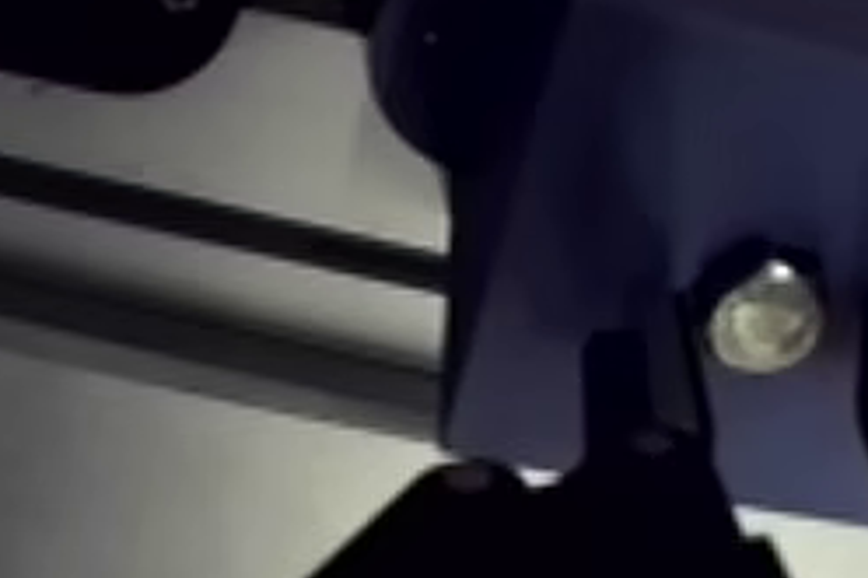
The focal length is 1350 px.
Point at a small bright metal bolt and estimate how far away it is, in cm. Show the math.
Pixel: (768, 320)
Edges: (725, 365), (809, 280)
Size in the image = sqrt((809 - 725)^2 + (365 - 280)^2) = 120 px
True size: about 1.7 cm
Depth = focal length * true size / size in the image = 1350 * 1.7 / 120 = 19.1 cm
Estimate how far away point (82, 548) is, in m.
0.283
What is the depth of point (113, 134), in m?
0.247
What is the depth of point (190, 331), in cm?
27.1
